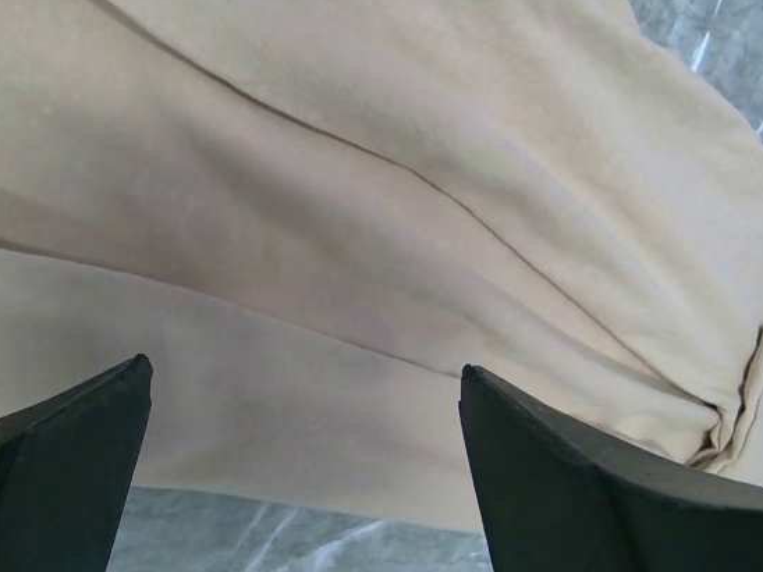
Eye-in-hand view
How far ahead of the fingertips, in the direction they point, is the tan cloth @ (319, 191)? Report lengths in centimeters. About 6.8 cm
